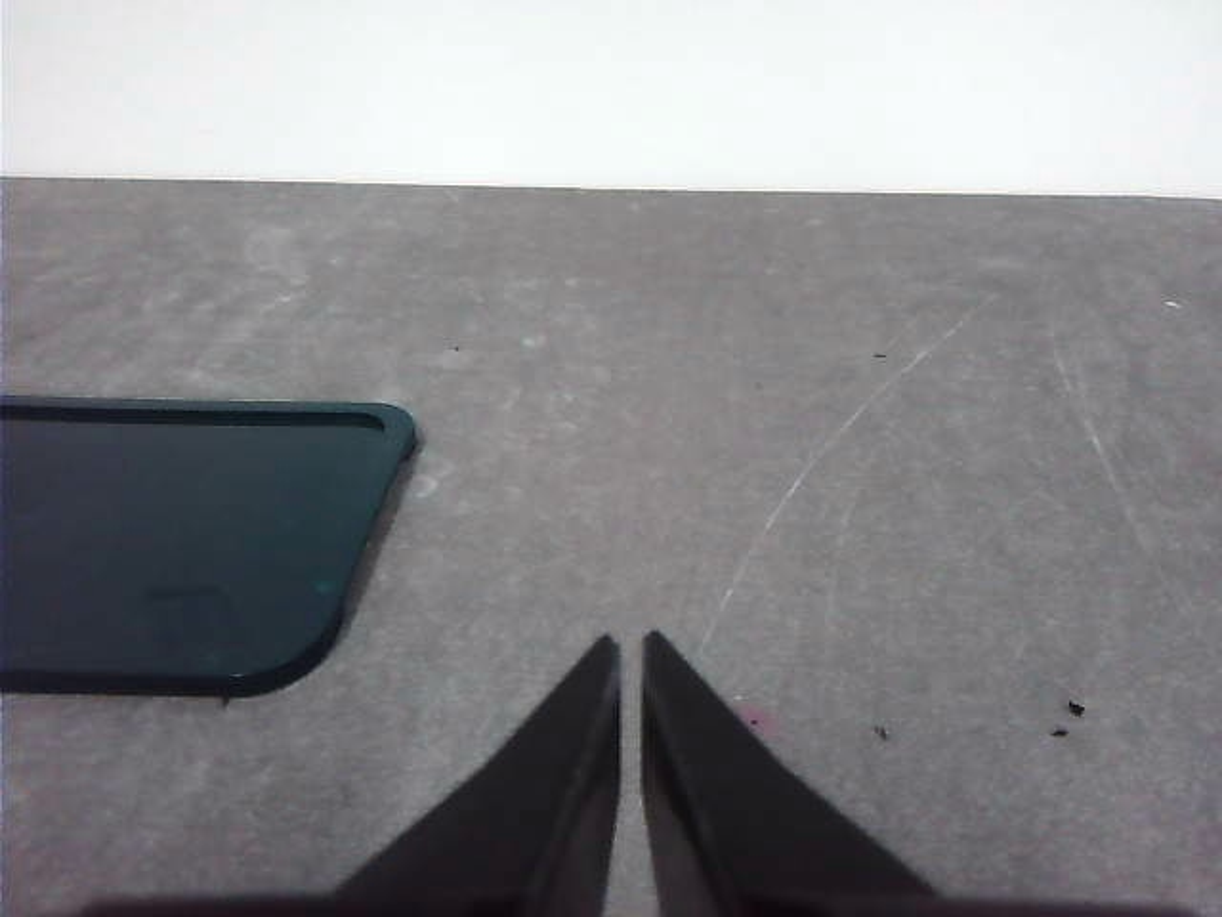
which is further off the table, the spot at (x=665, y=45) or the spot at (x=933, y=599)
spot at (x=665, y=45)
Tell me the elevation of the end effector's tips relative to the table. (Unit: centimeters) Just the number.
11.3
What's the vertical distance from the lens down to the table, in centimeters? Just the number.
20.6
